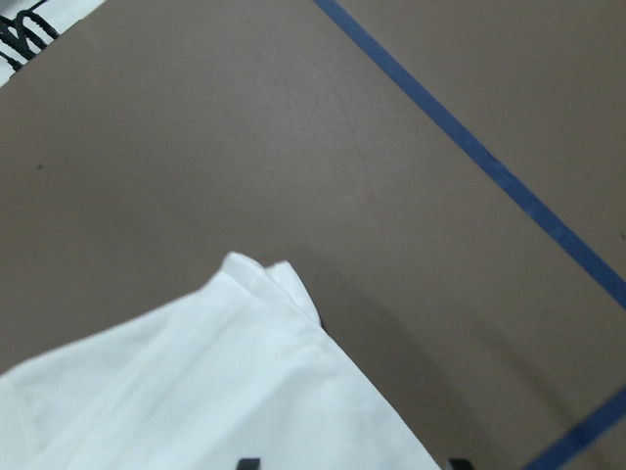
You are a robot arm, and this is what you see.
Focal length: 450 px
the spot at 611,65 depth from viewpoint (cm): 24.9
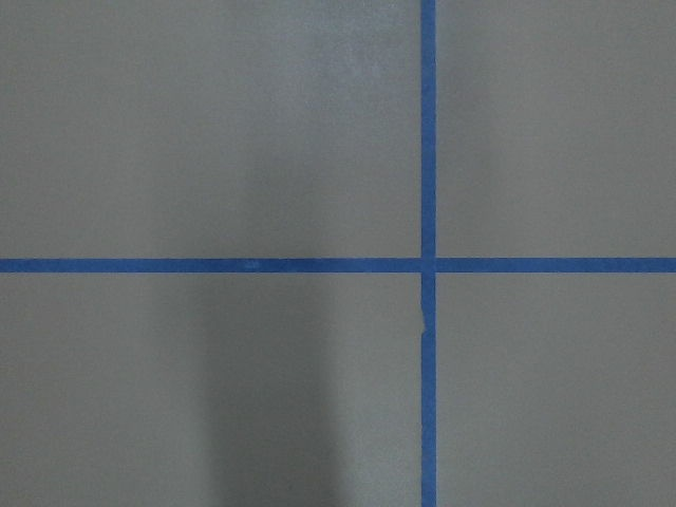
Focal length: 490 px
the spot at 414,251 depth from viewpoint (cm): 33.3
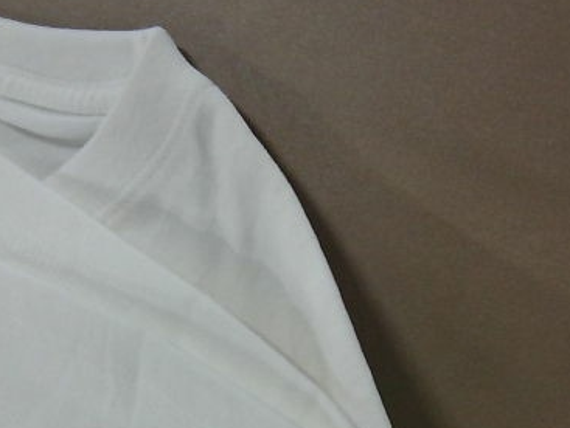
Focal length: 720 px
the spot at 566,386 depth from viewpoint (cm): 18.6
